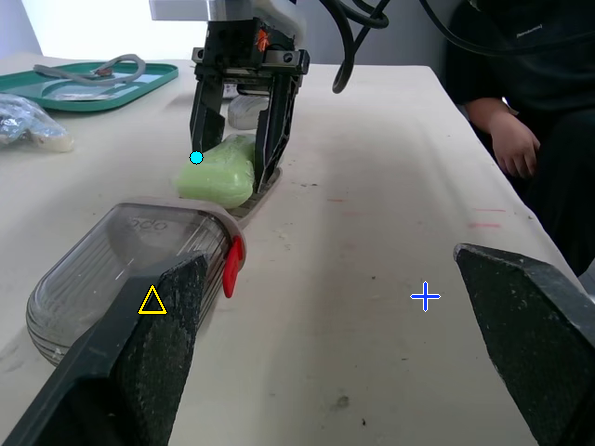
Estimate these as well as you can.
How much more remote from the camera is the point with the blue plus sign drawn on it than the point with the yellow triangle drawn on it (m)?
0.11 metres.
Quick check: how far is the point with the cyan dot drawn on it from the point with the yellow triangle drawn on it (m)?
0.16 metres.
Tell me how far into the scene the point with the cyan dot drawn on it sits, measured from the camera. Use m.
0.22 metres.
